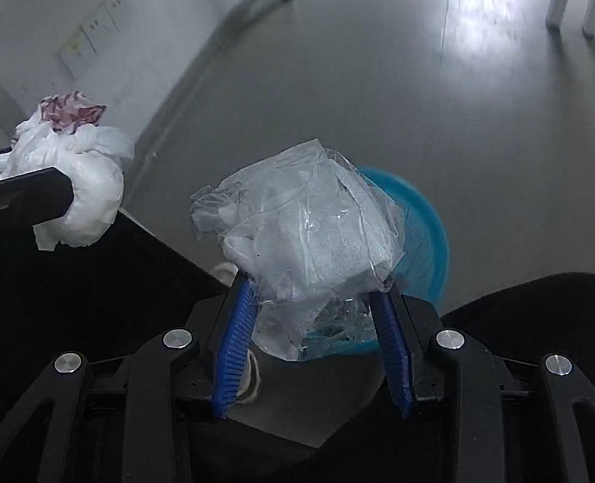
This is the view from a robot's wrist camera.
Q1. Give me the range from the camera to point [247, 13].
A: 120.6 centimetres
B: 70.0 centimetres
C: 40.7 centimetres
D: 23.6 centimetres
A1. A: 120.6 centimetres

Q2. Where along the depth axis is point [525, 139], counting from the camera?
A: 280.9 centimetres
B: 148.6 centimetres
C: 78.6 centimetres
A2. C: 78.6 centimetres

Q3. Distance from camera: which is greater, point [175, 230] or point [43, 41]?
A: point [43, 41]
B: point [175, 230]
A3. B: point [175, 230]

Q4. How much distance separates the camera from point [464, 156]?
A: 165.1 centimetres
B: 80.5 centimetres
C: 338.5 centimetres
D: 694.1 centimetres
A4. B: 80.5 centimetres

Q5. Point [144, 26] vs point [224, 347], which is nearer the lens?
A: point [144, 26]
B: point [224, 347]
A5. B: point [224, 347]

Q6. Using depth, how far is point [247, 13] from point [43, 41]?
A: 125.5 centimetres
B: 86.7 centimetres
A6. B: 86.7 centimetres

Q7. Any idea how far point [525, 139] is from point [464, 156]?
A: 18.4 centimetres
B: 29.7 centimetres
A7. A: 18.4 centimetres

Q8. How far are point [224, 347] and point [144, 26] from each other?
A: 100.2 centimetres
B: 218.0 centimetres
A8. A: 100.2 centimetres

